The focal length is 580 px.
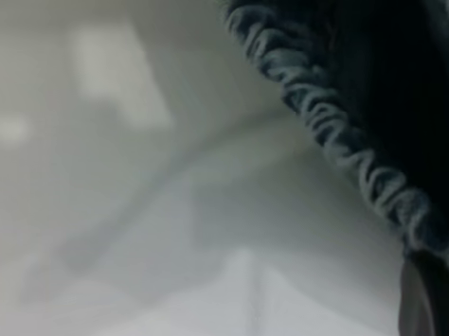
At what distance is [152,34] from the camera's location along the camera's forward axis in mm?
255

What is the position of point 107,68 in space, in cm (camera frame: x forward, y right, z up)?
(25.3, -5.1, 4.4)

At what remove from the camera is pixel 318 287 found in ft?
0.787

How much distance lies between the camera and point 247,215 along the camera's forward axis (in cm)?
24.3

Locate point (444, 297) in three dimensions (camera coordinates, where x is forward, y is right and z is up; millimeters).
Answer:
(106, 40, -24)

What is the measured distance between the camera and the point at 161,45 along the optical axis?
0.255 metres

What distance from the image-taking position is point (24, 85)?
24.7 centimetres

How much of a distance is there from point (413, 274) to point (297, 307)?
125 mm

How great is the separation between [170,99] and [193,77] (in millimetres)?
14

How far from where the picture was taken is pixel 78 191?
0.251 metres

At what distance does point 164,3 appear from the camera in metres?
0.255

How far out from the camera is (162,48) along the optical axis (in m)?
0.255

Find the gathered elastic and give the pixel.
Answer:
[347,139]

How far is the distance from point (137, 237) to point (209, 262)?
33mm

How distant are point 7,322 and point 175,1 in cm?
15.4
